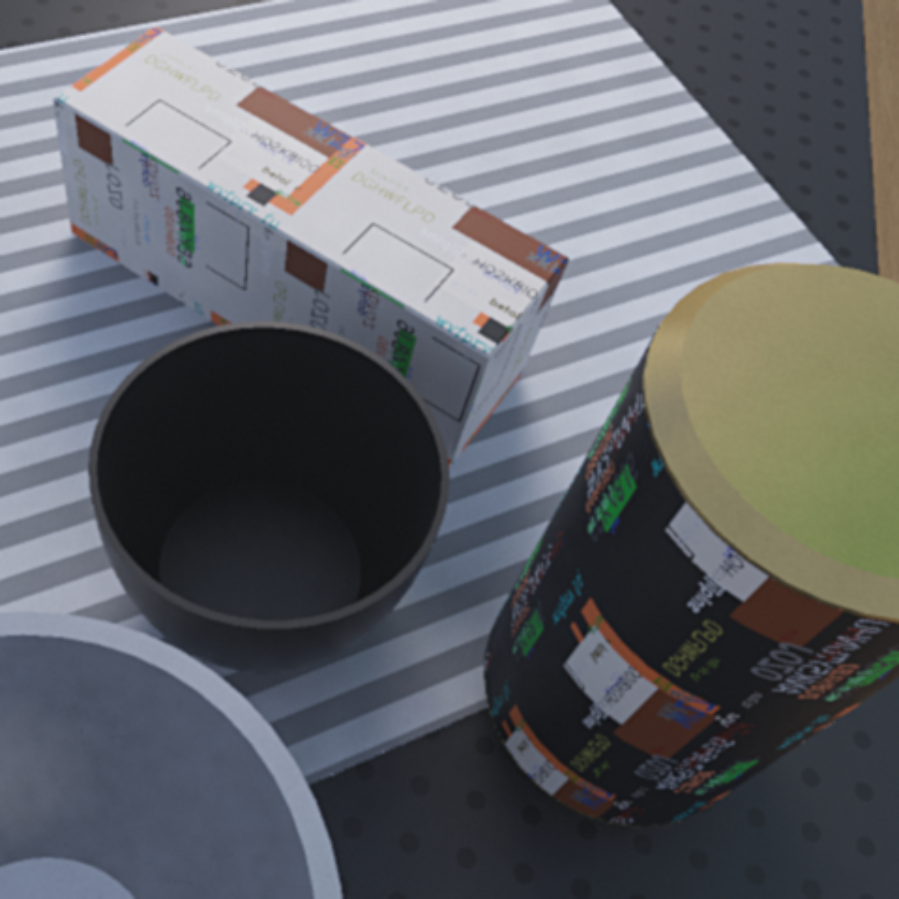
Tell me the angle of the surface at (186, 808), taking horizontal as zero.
62 degrees
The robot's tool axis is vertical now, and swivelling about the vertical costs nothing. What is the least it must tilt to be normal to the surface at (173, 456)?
72 degrees
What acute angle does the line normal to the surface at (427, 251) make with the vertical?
0 degrees
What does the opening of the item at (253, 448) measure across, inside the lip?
3 inches
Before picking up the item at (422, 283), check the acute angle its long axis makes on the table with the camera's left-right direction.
31 degrees
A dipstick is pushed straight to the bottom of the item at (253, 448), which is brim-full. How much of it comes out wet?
2 inches
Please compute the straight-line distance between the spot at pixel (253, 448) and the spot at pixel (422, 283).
2 inches
